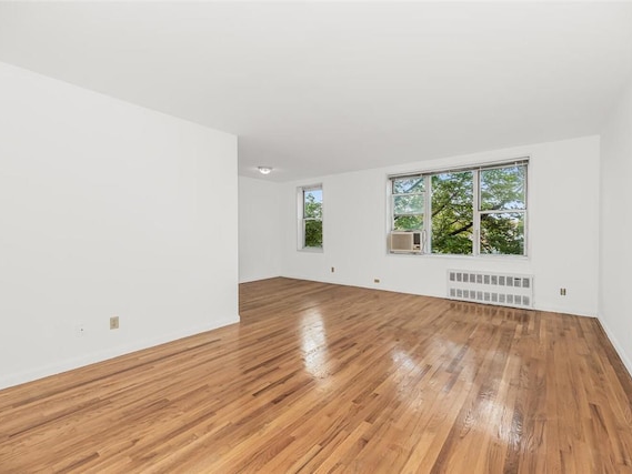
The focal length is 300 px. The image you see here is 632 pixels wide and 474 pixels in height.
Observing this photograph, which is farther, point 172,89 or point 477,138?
point 477,138

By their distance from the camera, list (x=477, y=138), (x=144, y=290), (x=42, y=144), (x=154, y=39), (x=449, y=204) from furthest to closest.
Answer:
1. (x=449, y=204)
2. (x=477, y=138)
3. (x=144, y=290)
4. (x=42, y=144)
5. (x=154, y=39)

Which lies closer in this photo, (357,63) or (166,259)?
(357,63)

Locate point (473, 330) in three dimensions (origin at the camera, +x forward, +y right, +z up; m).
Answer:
(3.49, 1.88, -1.11)

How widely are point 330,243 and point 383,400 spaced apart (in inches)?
191

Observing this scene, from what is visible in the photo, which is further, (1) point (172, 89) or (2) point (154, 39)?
(1) point (172, 89)

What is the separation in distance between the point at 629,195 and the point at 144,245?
14.7 ft

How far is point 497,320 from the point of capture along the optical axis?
3867 millimetres

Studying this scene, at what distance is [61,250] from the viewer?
102 inches

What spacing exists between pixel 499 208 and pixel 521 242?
63cm

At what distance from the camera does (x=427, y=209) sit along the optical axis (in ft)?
17.8

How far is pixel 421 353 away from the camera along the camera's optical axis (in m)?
2.84

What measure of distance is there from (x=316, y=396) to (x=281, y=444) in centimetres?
50

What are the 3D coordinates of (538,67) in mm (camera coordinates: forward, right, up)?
(2267, 1726, 1317)

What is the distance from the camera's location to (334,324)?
3.76 metres

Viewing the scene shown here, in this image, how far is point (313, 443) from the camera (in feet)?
5.43

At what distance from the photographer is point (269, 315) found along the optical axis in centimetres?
420

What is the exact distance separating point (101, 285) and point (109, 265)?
0.19 m

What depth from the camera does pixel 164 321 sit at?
3271 mm

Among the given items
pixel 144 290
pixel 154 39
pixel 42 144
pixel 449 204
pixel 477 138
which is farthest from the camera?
pixel 449 204

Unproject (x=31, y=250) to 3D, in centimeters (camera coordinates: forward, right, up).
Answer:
(244, -227, -11)

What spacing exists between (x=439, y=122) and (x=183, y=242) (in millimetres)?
3264

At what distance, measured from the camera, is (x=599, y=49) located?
203cm
